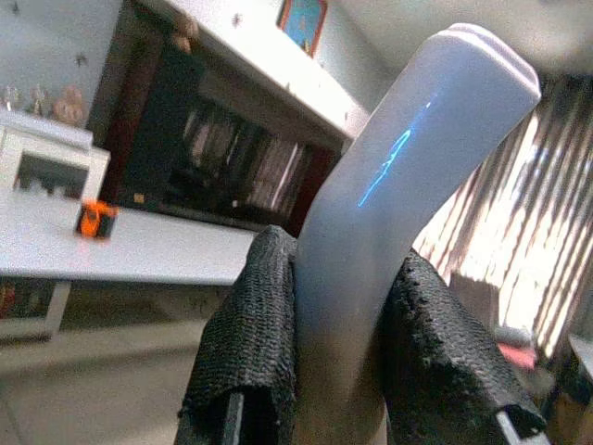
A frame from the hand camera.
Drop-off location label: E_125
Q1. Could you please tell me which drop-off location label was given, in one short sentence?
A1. The drop-off location label is E_125.

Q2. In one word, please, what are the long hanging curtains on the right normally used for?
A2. Shading

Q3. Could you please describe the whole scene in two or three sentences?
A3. A smooth, curved grey object stands between two dark, textured gripper fingers in the foreground. Behind it is an indoor room with a long white surface holding a small orange and black item, and a dark screen-like panel above that surface. Tall curtains hang on the right, and the view is tilted.

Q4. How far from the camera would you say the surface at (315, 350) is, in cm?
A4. 7.1 centimeters

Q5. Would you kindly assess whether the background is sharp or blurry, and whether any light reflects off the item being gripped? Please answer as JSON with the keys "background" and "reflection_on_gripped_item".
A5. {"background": "blurry", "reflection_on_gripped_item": true}

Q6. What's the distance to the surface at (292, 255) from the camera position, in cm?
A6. 7.6 centimeters

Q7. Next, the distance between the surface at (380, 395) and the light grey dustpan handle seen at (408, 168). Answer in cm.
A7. 4.5 centimeters

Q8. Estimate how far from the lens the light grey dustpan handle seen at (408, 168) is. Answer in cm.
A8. 6.7 centimeters

